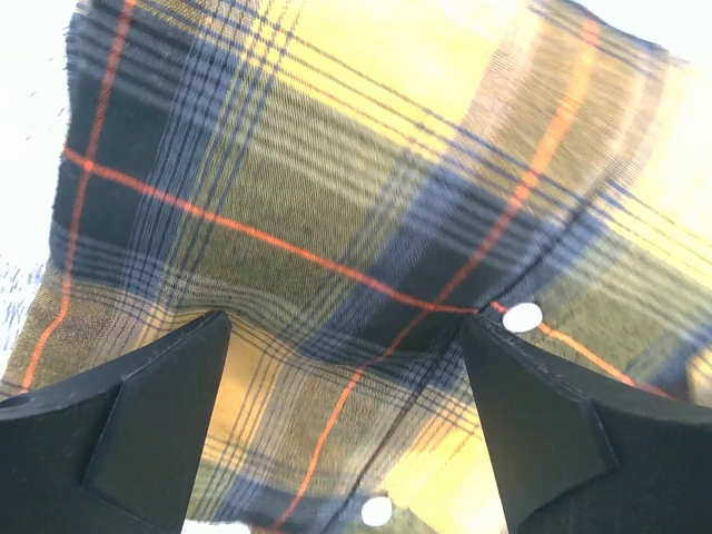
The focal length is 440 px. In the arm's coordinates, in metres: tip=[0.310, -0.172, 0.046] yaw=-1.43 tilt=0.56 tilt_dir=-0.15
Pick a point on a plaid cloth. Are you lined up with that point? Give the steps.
Plaid cloth: pixel (335, 167)
Where the gripper would land: (343, 323)
Gap right in the image ≈ -0.003 m
Gap up in the image ≈ 0.054 m
Image right, in the arm's axes = (cos(yaw), sin(yaw)) = (cos(-1.43), sin(-1.43)) = (0.140, -0.990)
Image up, in the arm's axes = (-sin(yaw), cos(yaw)) = (0.990, 0.140)
Move = gap right × image right + gap up × image up = -0.003 × (0.140, -0.990) + 0.054 × (0.990, 0.140) = (0.053, 0.011) m
Goal = tip + move = (0.310, -0.172) + (0.053, 0.011) = (0.363, -0.161) m
Distance to move = √(0.053² + 0.011²) = 0.054 m
Lined up (within 0.02 m)? 0.054 ≥ 0.02, so no
